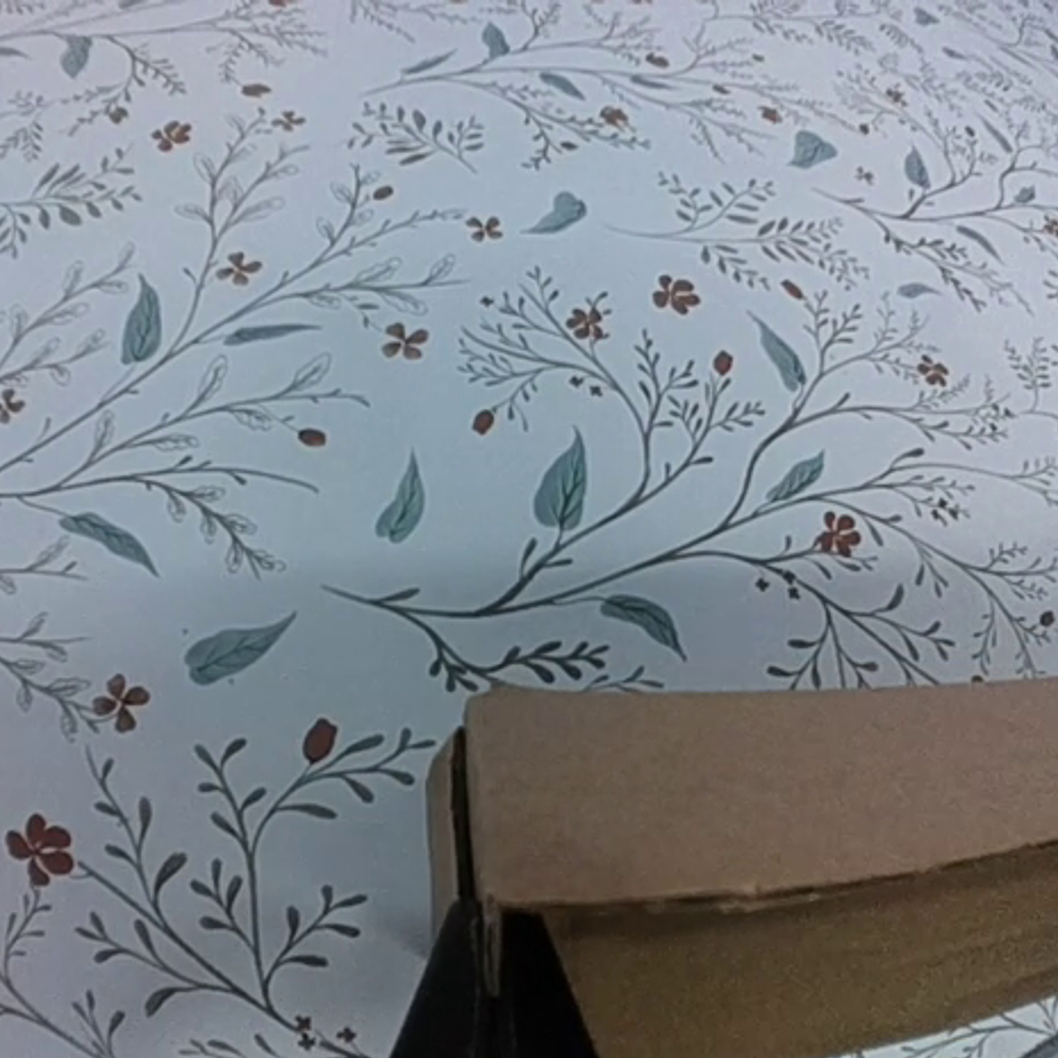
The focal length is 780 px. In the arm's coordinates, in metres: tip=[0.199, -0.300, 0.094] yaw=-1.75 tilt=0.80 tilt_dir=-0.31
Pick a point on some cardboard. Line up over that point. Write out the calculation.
Cardboard: at (774, 881)
Going straight down, the gripper lands at: (493, 935)
Gap right in the image ≈ 0.023 m
Gap up in the image ≈ 0.008 m
Image right, in the arm's axes = (cos(yaw), sin(yaw)) = (cos(-1.75), sin(-1.75)) = (-0.178, -0.984)
Image up, in the arm's axes = (-sin(yaw), cos(yaw)) = (0.984, -0.178)
Move = gap right * image right + gap up * image up = 0.023 * (-0.178, -0.984) + 0.008 * (0.984, -0.178) = (0.004, -0.024) m
Goal = tip + move = (0.199, -0.300) + (0.004, -0.024) = (0.203, -0.324) m
Distance to move = sqrt(0.004^2 + (-0.024)^2) = 0.024 m
Already lined up (within 0.02 m)? 0.024 >= 0.02, so no
